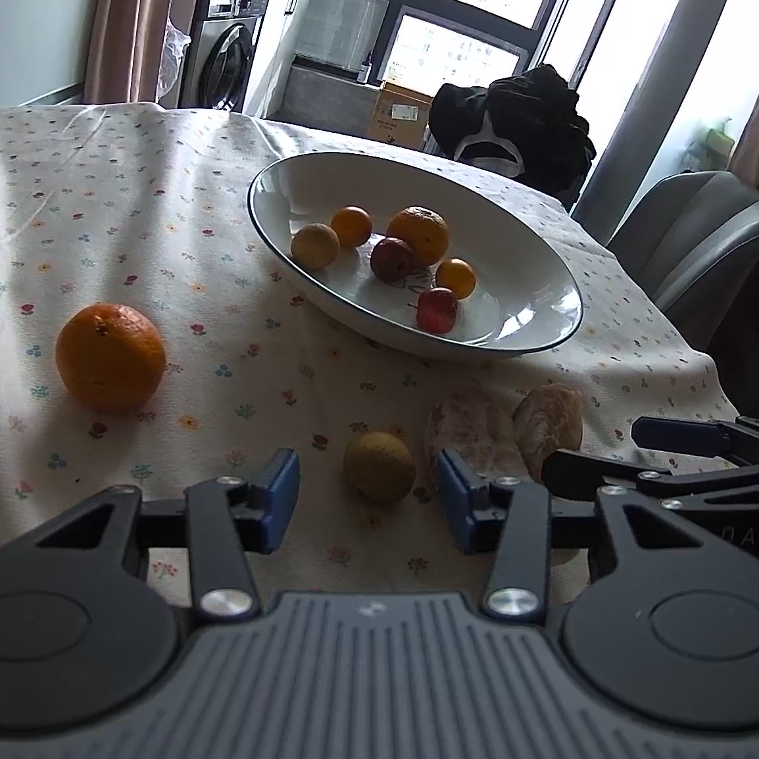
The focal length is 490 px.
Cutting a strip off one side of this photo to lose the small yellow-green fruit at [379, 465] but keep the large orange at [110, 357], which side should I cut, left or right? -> Right
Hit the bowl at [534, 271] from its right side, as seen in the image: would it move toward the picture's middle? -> Yes
